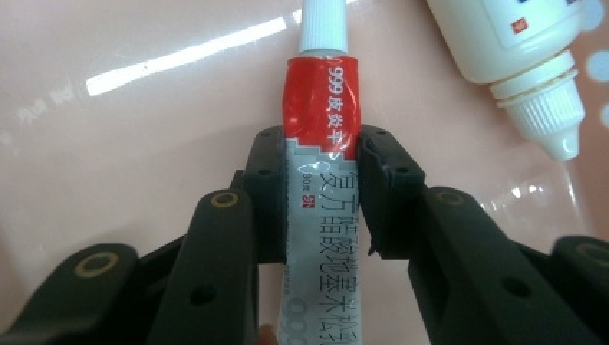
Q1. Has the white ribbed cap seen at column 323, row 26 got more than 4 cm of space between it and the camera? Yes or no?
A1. Yes.

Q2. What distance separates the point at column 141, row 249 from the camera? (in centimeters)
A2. Depth: 10.9 cm.

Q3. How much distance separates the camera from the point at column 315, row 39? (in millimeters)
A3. Somewhere near 85 mm.

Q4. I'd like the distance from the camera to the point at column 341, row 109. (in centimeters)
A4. The camera is 8.8 cm from the point at column 341, row 109.

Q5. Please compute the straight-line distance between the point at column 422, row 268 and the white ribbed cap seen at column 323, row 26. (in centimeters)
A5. That's roughly 6.9 cm.

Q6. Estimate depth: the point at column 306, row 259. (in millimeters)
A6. Estimated at 96 mm.

